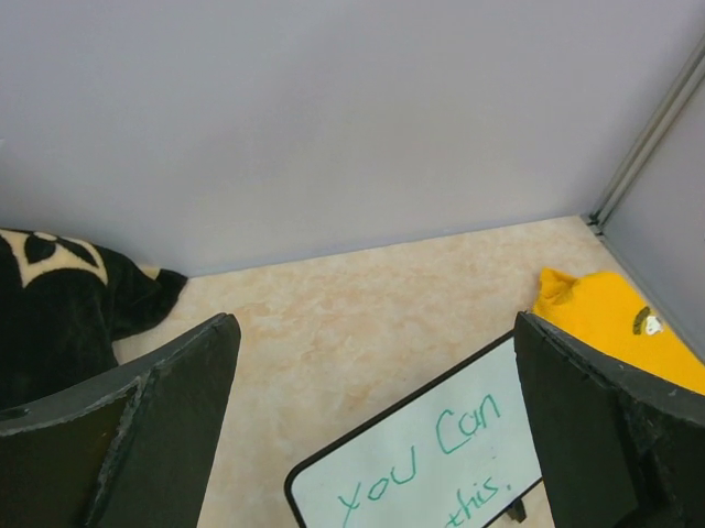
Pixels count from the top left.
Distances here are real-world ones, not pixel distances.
line length the spot at <324, 232> to the spot at <159, 133>: 29.1 centimeters.
the spot at <584, 281> camera depth: 70.9 centimeters.
depth of the spot at <686, 287>: 80.2 centimeters.
